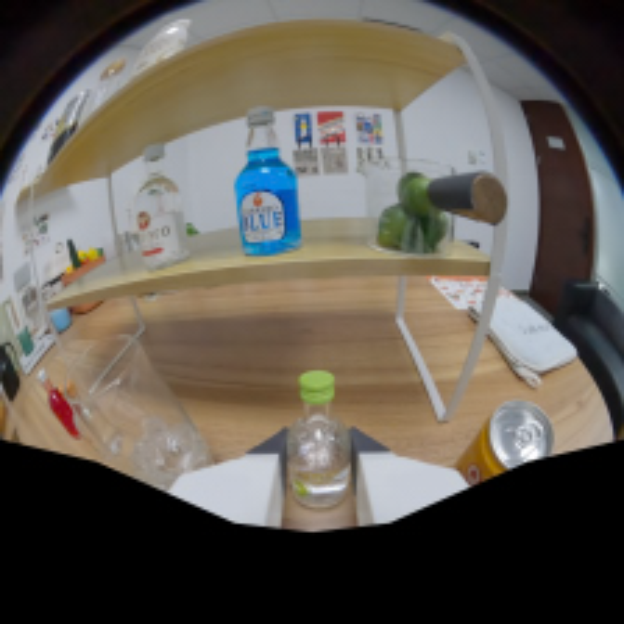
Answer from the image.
Work out whether point column 416, row 447 or point column 204, row 179 is the more distant one.
(A) point column 204, row 179
(B) point column 416, row 447
A
At what distance from the camera does point column 201, row 154 appear?
(A) 61.3 inches
(B) 36.6 inches
A
Which of point column 176, row 227 and point column 349, row 305 is at the greater distance from the camera?
(A) point column 349, row 305
(B) point column 176, row 227
A
Point column 488, row 168 or point column 252, row 188: which one is farther away from the camera?
(A) point column 252, row 188
(B) point column 488, row 168
B
